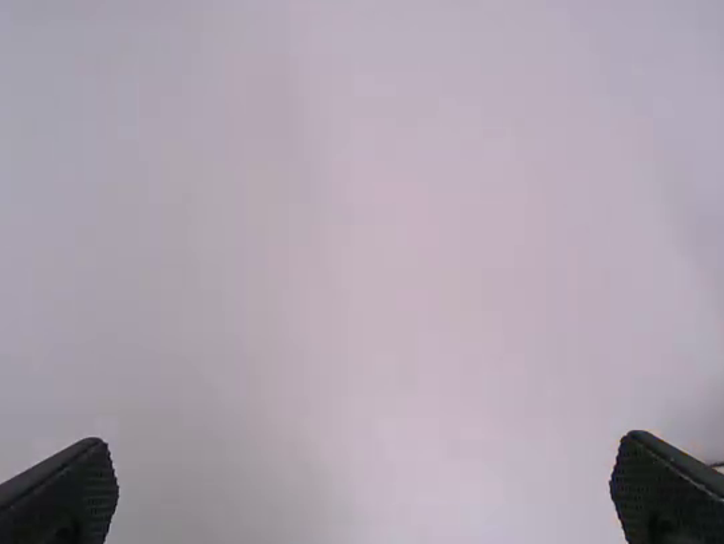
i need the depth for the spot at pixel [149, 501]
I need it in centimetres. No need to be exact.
approx. 20 cm
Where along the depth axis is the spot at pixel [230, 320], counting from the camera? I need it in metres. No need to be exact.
approx. 0.24 m
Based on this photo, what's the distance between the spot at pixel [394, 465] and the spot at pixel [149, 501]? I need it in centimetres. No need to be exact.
approx. 10 cm
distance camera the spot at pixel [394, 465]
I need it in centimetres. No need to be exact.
approx. 23 cm
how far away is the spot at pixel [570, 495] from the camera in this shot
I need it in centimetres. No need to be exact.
approx. 24 cm
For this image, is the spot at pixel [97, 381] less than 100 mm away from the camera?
nope
